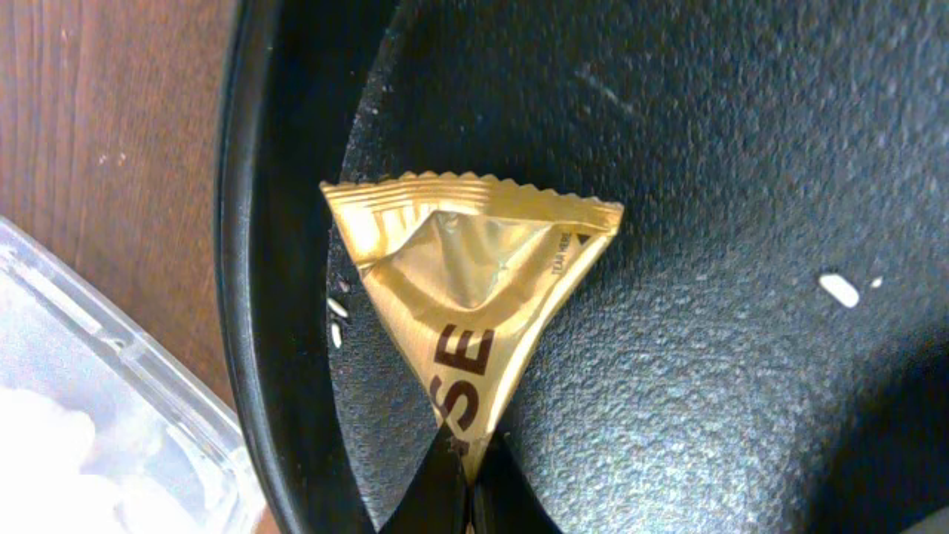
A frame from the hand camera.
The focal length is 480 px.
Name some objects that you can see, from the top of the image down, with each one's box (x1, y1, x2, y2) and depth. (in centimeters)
- black plastic tray: [218, 1, 949, 533]; 8.7 cm
- clear plastic container: [0, 217, 264, 534]; 18.2 cm
- white rice grain: [819, 273, 860, 309]; 7.9 cm

